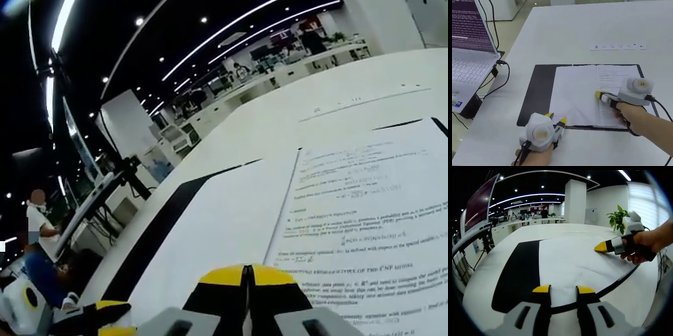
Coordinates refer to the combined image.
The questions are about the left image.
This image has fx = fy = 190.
Operator: What margin of depth does the spot at pixel x=322, y=123 have over the printed page at x=378, y=208 in inches?
Robot: 6.9 inches
Operator: Estimate how far from the lens the blank page at x=219, y=233 is. (Unit: inches)
Robot: 7.4 inches
Operator: camera to the spot at pixel x=285, y=96 distance pls
(Unit: inches)
Robot: 23.9 inches
Operator: From the spot at pixel x=322, y=123, how far is the printed page at x=378, y=208 in inches?
Robot: 8.3 inches
Operator: Distance of the spot at pixel x=250, y=37 from the lens in inches?
Robot: 202.1 inches
Operator: Measure how far the blank page at x=219, y=233 and the spot at pixel x=285, y=96 are from each other. (Unit: inches)
Robot: 22.7 inches
Operator: What depth does the camera see the spot at pixel x=148, y=221 at in inches?
Robot: 14.6 inches
Operator: In this picture, how far from the camera is the spot at pixel x=173, y=256 in inches?
Robot: 8.1 inches
